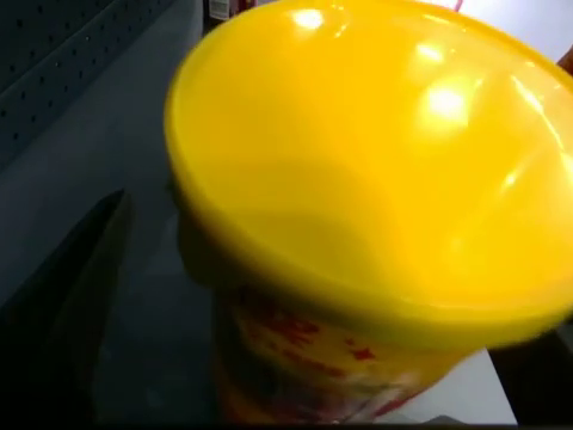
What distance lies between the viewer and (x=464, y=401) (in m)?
0.242

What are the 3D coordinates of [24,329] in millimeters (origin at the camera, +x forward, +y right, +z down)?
(70, -50, 22)

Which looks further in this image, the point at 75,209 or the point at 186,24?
the point at 186,24

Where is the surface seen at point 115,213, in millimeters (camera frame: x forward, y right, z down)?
(103, -47, 0)

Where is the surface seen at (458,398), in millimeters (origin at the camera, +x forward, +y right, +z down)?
(243, 104, 111)

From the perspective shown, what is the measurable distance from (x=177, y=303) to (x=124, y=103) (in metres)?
0.239

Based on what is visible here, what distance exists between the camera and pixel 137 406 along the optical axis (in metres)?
0.216

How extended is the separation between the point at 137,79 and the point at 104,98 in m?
0.047

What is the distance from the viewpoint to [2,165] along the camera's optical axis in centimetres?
31.6

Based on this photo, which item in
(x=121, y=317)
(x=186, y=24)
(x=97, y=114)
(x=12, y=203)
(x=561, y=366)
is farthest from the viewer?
(x=186, y=24)

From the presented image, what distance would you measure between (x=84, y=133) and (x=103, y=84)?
0.271 feet

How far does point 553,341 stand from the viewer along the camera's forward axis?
0.080 meters

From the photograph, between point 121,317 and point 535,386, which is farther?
point 121,317

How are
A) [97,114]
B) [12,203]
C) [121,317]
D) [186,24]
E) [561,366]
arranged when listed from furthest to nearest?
[186,24], [97,114], [12,203], [121,317], [561,366]

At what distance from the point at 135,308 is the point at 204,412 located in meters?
0.081

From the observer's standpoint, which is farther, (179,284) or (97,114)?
(97,114)

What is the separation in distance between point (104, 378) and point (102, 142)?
0.718ft

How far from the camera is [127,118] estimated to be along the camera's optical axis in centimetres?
37.6

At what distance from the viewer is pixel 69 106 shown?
0.381 meters

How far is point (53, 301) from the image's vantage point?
76 mm

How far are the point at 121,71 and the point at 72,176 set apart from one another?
0.554 feet

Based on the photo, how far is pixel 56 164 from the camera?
32.8 cm

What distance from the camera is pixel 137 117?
0.379 meters
